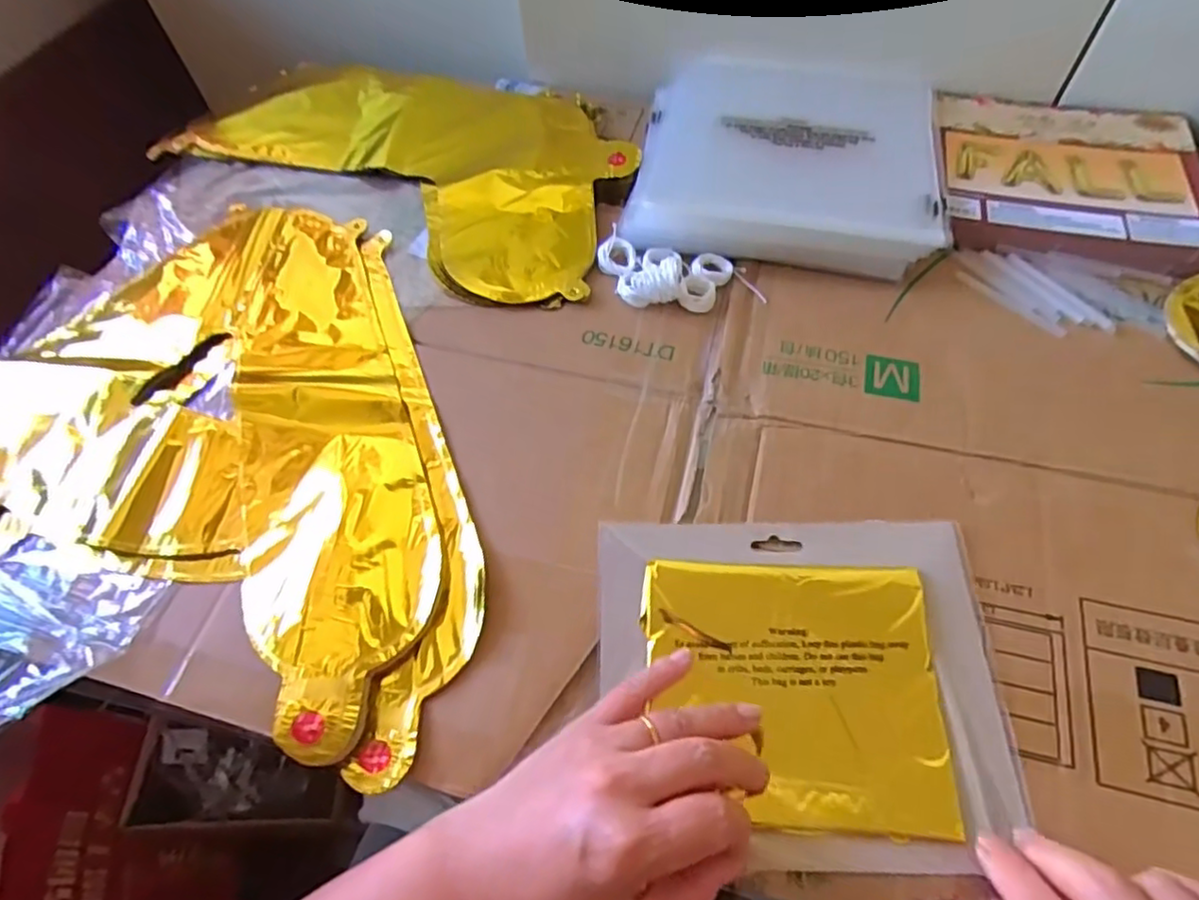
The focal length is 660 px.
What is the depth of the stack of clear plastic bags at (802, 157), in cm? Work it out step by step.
Endpoints: (628, 197), (949, 237)
Real size ≈ 25.6 cm
Size in pixels = √((949 − 628)² + (237 − 197)²) = 323 px
Distance = focal length × real size / size in pixels = 660 × 25.6 / 323 = 52.3 cm
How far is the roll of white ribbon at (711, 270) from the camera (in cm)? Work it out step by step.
Endpoints: (692, 260), (731, 278)
Real size ≈ 3.1 cm
Size in pixels = √((731 − 692)² + (278 − 260)²) = 43 px
Distance = focal length × real size / size in pixels = 660 × 3.1 / 43 = 47.6 cm
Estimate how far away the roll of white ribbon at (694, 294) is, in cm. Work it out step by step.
Endpoints: (696, 275), (696, 313)
Real size ≈ 2.7 cm
Size in pixels = 313 − 275 = 38 px
Distance = focal length × real size / size in pixels = 660 × 2.7 / 38 = 46.9 cm
